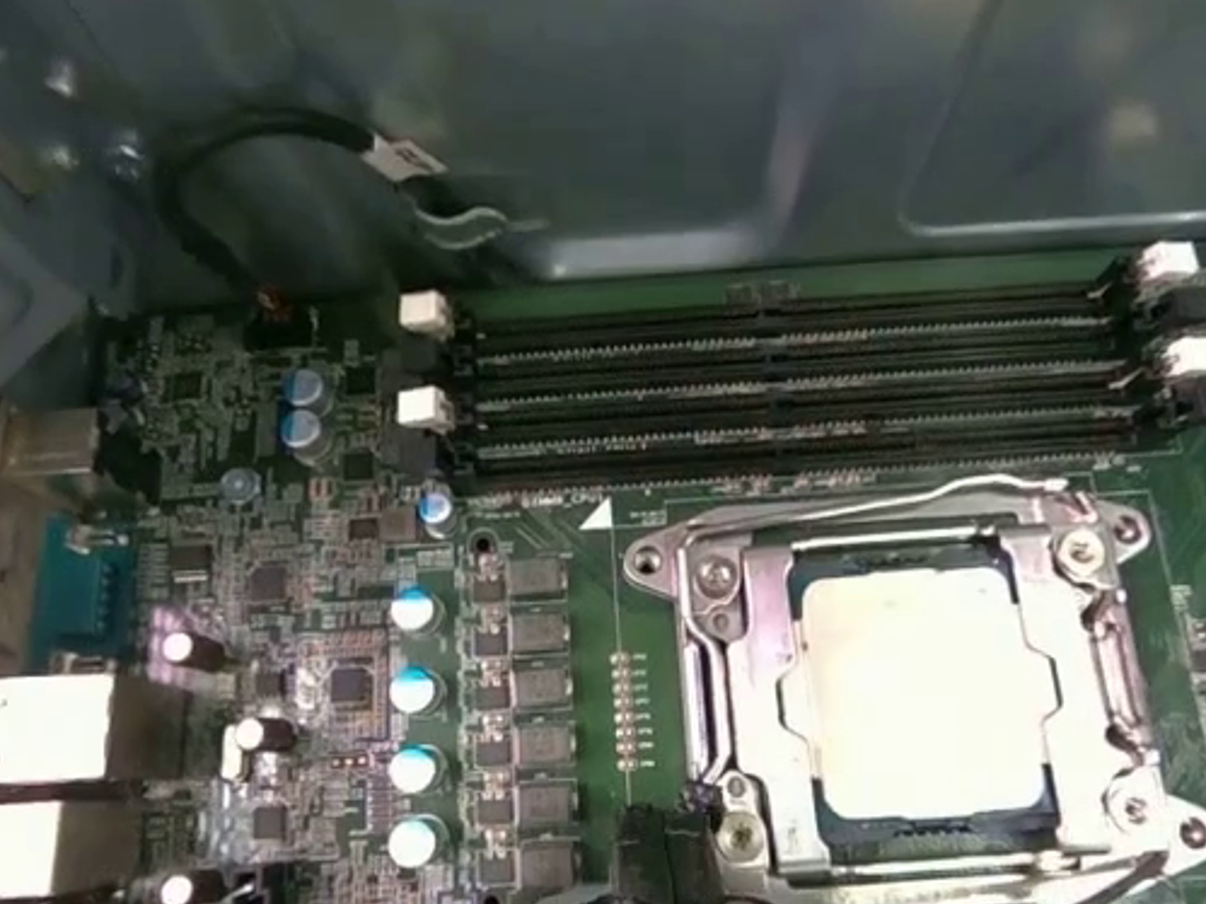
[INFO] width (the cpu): 50 mm
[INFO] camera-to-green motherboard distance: 187 mm
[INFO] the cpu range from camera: 173 mm
